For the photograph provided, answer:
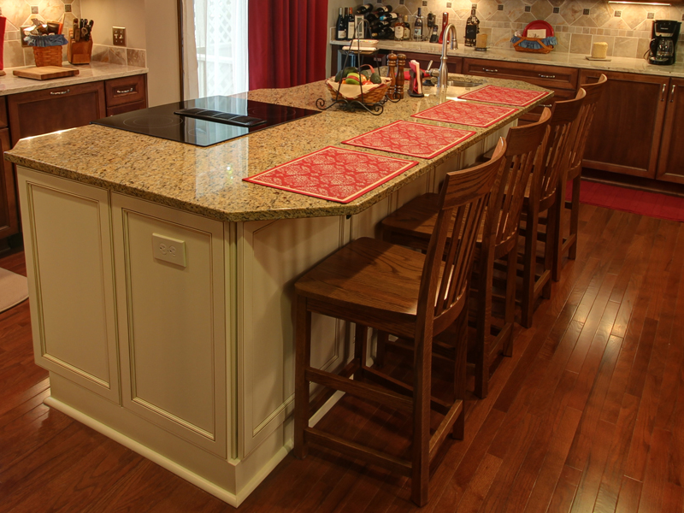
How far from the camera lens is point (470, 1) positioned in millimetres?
6034

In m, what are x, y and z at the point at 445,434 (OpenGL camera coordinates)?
(0.32, -0.56, -2.18)

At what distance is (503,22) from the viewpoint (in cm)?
595

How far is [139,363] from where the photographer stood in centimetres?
216

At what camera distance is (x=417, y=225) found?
8.38ft

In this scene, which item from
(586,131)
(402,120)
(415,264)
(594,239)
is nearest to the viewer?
(415,264)

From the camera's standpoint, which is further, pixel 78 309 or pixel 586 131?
pixel 586 131

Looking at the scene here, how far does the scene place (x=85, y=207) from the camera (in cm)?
207

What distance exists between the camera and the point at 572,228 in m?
3.85

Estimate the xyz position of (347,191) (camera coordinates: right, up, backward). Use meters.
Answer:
(0.01, 0.17, -1.88)

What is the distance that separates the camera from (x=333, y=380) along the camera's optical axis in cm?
207

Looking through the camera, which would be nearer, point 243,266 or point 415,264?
point 243,266

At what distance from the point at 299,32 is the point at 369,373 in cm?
344

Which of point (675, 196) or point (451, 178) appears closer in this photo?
point (451, 178)

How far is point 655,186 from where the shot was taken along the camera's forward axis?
17.3 feet

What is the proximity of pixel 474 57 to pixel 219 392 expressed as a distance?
14.1 ft

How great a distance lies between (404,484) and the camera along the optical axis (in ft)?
7.09

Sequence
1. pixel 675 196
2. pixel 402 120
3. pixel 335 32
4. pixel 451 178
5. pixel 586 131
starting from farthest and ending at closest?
pixel 335 32, pixel 675 196, pixel 586 131, pixel 402 120, pixel 451 178

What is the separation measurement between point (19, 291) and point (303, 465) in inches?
71.6

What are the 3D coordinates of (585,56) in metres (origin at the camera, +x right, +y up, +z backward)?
(1.94, 1.59, -5.55)

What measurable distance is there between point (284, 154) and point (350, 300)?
571 millimetres

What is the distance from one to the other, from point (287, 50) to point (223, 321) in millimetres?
3612

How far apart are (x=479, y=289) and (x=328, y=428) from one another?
0.72 meters
